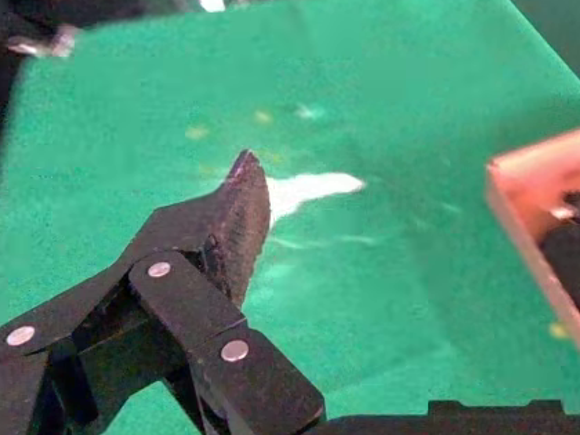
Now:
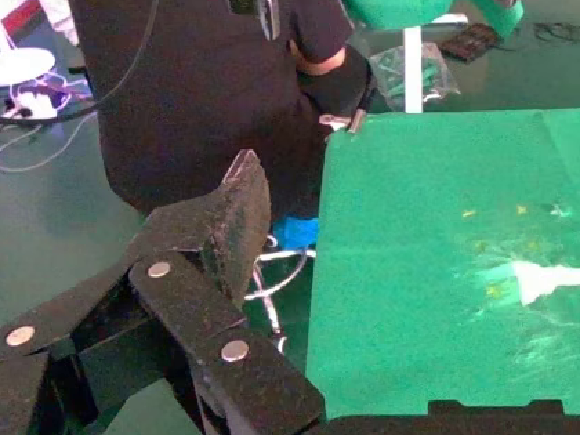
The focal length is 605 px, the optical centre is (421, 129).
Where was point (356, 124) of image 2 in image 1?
[65, 45]
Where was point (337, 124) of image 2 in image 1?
[37, 49]
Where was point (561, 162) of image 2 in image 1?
[315, 53]
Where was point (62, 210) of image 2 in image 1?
out of view
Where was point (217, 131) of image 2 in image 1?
out of view
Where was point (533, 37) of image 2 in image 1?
out of view
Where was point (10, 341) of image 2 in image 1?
on the gripper
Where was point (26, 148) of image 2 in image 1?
out of view
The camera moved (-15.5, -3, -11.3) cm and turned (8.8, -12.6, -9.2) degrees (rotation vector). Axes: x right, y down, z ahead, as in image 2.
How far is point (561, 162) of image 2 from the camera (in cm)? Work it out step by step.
Match in image 1: (315, 53)
Lens distortion: small
Corrected for the turn = (315, 53) rotated by (-8.8, 12.6, 9.2) degrees = (455, 142)
Parallax in x = 455 − 561 = -106 px
Pixels from centre = 455 − 421 = 34 px
Depth = (focal length × move right − pixels from centre × move ahead) ÷ parallax = (605 × (-15.5) − 34 × (-11.3)) ÷ (-106) = (-9377.5 − (-384.2)) ÷ (-106) = -8993.3 ÷ (-106) = 84.8 cm
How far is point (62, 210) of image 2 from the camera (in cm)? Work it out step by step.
Match in image 1: out of view, so can't triangulate
Estimated depth ≈ 184.9 cm
